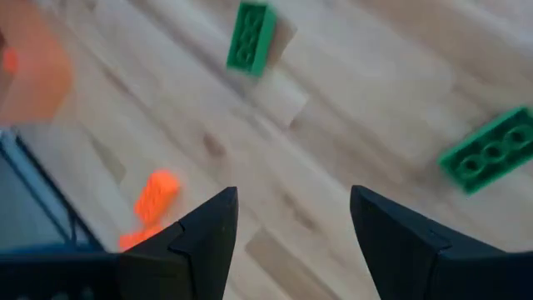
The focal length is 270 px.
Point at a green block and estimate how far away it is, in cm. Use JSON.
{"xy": [490, 150], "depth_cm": 19.1}
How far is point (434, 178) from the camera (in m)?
0.222
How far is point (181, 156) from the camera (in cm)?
32.7
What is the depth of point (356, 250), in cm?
25.4
